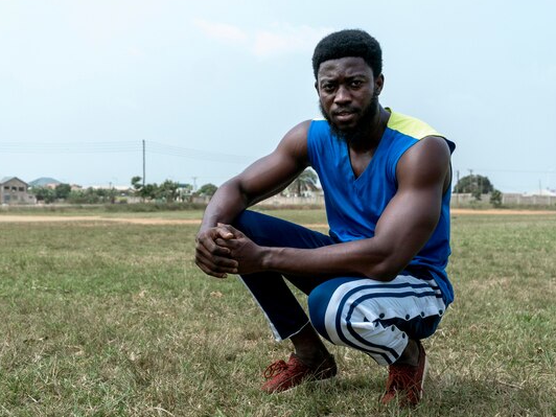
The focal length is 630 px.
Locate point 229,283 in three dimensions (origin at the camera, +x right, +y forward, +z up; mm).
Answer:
(-520, 6781, -806)

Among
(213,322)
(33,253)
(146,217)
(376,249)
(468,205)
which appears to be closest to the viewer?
(376,249)

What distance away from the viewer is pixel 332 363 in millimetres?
3401

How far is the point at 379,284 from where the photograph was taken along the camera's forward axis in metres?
2.75

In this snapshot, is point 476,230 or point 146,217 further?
point 146,217

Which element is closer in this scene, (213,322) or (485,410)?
(485,410)

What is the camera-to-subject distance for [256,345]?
413 centimetres

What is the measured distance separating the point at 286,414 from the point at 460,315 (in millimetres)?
2632

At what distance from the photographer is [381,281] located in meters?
2.74

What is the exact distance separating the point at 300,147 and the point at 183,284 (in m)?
3.73

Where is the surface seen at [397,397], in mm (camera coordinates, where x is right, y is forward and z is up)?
(541, 2851, -854)

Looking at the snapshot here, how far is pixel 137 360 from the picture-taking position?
11.8ft

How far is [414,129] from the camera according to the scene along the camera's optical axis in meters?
2.85

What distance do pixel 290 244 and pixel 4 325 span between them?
8.31 ft

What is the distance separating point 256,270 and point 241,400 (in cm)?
66

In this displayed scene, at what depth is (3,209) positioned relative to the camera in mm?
50456

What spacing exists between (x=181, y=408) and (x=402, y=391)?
102 cm

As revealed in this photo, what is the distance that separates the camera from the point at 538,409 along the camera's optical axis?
2896 millimetres

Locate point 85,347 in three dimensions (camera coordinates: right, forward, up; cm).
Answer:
(-120, 394, -86)

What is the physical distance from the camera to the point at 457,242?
12536 millimetres

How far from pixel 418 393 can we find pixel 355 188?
3.30ft

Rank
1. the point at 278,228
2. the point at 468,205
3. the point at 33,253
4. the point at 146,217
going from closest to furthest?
the point at 278,228 → the point at 33,253 → the point at 146,217 → the point at 468,205

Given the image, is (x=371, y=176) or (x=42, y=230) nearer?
(x=371, y=176)
